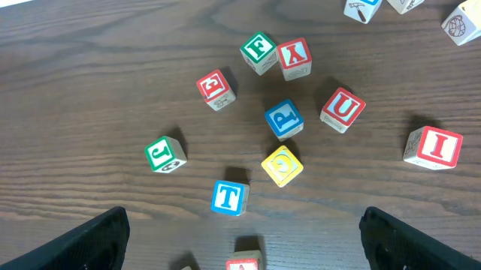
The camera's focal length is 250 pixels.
is it lined up with the pale block @ (164, 152) within 2 inches or not
Yes or no? no
In 3D, how far are the fingertips from the blue-edged cube @ (284, 119)? 6.3 inches
How far are the tips of the gripper jaws from the yellow cube @ (282, 166)? 5.6 inches
From the camera, how far is the pale block @ (164, 152)? 10.3 inches
